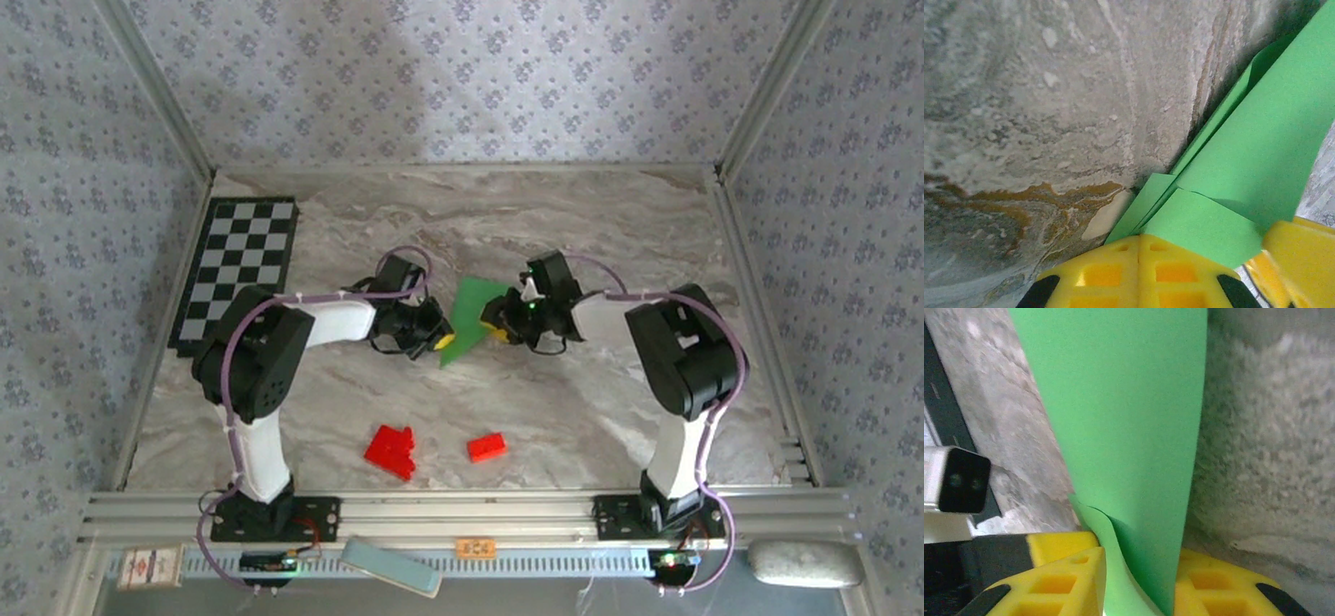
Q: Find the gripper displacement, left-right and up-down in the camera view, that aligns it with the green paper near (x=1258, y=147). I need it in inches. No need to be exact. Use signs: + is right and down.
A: (+2, -1)
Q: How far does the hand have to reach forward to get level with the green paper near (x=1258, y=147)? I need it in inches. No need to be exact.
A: 1
